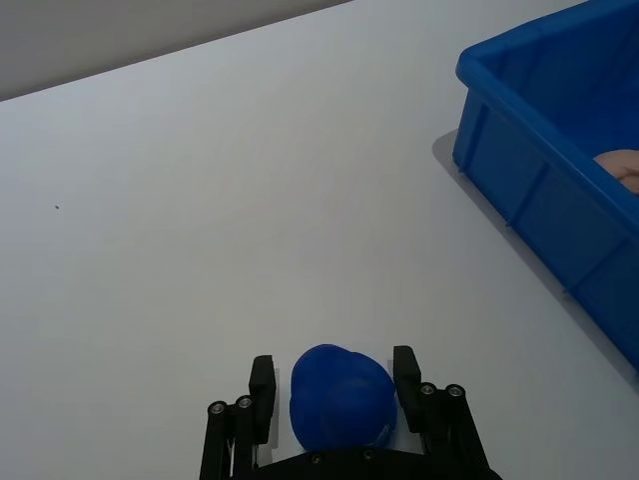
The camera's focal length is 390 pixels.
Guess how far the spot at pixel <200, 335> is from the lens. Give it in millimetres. About 205mm.
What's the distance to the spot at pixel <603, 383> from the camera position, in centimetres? About 18.3cm.
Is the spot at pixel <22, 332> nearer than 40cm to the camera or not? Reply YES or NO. YES.
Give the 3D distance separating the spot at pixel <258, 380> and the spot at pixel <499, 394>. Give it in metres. About 0.113m.
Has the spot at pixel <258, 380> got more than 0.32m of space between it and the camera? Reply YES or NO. NO.
